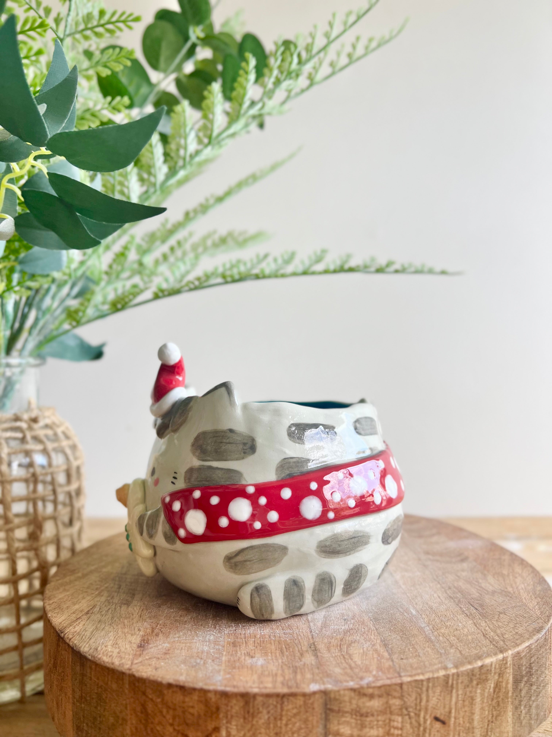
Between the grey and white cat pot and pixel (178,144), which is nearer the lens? the grey and white cat pot
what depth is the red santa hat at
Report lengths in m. 0.429 m
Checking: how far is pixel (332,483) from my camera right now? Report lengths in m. 0.390 m
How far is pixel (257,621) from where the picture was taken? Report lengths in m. 0.394 m
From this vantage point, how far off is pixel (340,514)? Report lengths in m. 0.389 m
